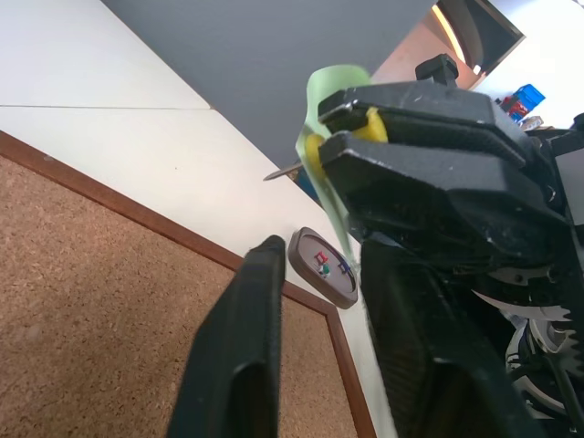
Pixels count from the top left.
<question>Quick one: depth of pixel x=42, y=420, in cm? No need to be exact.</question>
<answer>It's 12 cm away.</answer>
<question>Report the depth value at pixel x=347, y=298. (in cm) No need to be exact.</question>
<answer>It's about 37 cm away.</answer>
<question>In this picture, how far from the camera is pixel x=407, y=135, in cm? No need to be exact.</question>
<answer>Pixel x=407, y=135 sits about 7 cm away.</answer>
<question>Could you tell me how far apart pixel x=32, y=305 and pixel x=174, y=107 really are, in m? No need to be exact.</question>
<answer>I get 0.35 m.</answer>
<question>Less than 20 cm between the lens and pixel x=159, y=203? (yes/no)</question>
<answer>No.</answer>
